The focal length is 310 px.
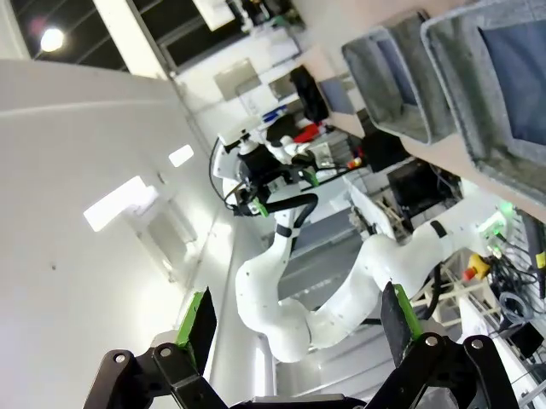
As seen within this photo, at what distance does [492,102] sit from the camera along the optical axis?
0.34m

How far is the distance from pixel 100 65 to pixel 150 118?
243.8 cm

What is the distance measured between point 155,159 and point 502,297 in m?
3.65

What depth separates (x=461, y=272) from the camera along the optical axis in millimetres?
2339

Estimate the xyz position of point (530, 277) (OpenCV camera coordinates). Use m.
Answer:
(0.676, 0.174, 0.605)

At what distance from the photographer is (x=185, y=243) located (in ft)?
10.85

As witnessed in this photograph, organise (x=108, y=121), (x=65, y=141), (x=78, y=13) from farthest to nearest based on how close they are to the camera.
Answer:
(x=78, y=13) > (x=108, y=121) > (x=65, y=141)

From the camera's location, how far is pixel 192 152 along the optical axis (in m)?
5.12

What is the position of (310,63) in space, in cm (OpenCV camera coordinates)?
(26.8, -103.8, 202.9)

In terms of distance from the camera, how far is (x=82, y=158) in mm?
2204

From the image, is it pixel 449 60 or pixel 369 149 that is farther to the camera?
pixel 369 149

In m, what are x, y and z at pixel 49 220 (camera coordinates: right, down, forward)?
(-1.401, 0.059, 1.628)

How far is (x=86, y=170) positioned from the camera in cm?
219.8

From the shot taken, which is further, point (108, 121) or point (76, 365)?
point (108, 121)

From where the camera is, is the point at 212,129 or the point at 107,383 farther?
the point at 212,129

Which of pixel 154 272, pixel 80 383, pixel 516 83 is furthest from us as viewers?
pixel 154 272

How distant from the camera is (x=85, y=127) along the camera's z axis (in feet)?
7.88

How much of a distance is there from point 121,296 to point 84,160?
1144 mm

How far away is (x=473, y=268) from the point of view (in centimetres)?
87.3

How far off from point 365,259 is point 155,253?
2271mm

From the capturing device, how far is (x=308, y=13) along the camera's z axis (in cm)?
399.0

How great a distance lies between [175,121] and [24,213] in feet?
12.68

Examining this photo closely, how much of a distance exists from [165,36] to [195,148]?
2512mm
